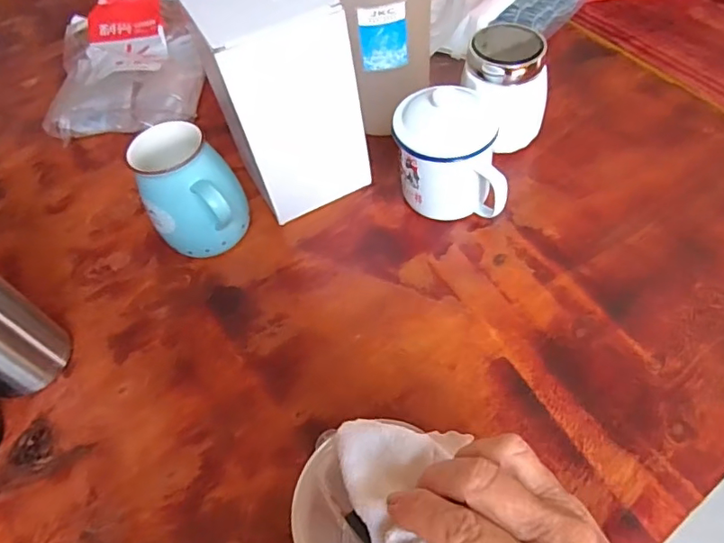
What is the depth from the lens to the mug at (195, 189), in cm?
49.4
